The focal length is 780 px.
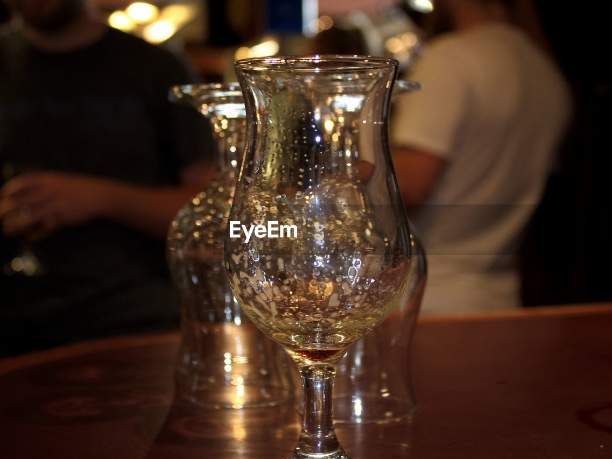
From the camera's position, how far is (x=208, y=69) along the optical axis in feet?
13.0

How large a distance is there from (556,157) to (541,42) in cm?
27

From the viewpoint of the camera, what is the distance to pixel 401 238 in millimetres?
513

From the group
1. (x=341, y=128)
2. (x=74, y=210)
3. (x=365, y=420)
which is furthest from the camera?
(x=74, y=210)

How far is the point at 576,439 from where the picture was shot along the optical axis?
0.55 metres

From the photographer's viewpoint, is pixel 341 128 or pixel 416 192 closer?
pixel 341 128

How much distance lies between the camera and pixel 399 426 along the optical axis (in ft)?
1.93

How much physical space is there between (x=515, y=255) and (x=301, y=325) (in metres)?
1.28

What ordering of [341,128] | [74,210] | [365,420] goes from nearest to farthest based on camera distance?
[341,128] < [365,420] < [74,210]

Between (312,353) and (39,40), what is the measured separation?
1343 mm

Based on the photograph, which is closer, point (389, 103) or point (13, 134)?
point (389, 103)

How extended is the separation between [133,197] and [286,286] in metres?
1.08

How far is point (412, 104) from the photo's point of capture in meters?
1.53

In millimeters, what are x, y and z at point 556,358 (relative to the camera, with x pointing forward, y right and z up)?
(778, 250, -128)

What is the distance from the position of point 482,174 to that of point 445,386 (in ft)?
3.12

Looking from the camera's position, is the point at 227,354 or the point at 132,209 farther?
the point at 132,209

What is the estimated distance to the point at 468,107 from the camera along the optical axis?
1517 mm

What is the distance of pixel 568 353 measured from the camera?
794mm

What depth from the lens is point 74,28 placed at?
63.6 inches

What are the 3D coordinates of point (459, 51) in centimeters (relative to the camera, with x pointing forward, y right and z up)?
(152, 30, 35)

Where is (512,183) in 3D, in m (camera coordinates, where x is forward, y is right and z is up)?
(1.60, 0.42, 0.09)

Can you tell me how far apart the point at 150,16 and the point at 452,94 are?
10.6 feet

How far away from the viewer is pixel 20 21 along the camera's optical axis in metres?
1.69
